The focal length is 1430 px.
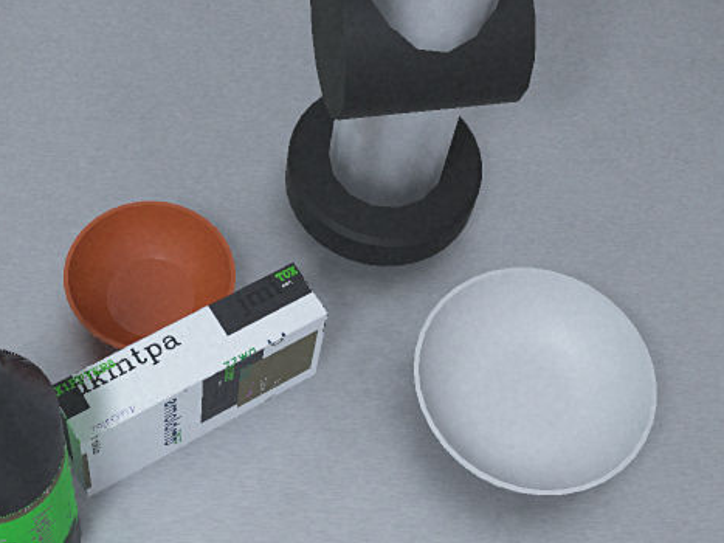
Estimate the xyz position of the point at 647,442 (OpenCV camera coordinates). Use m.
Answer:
(0.183, 0.110, 0.925)

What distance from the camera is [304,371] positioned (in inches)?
35.60

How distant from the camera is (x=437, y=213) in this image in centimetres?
94.7

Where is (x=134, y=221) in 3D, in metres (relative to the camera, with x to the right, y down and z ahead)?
(-0.149, -0.033, 0.931)

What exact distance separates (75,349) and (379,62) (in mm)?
281

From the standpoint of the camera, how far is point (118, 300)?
0.93 meters

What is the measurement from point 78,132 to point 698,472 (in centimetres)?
47.3

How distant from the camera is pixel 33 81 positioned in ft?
3.28

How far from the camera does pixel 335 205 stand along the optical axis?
0.94 m

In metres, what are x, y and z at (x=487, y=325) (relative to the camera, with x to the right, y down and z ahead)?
(0.082, 0.035, 0.938)

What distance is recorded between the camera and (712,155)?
1038 millimetres

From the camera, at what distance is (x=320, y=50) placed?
854 millimetres

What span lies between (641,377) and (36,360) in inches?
15.05

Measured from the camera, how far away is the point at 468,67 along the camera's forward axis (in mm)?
802

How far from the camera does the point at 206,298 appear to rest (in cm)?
92.6
